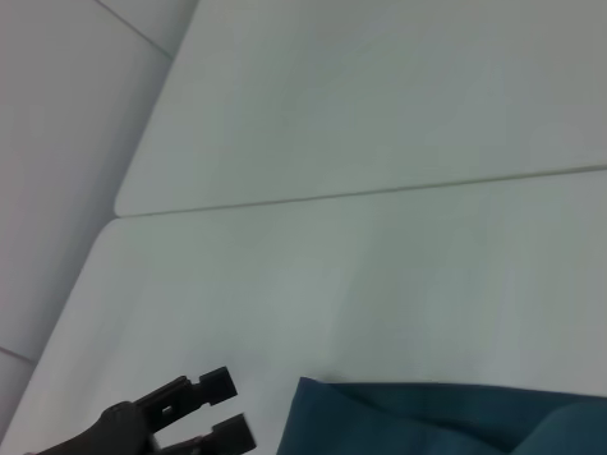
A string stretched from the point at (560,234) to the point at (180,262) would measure 37.0 centimetres.
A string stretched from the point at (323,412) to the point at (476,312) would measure 11.3 centimetres.
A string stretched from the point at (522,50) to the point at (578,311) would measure 19.9 centimetres.
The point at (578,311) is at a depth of 39.3 centimetres.
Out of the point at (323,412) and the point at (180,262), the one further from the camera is the point at (180,262).
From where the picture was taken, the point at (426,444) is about 41.7 centimetres away.
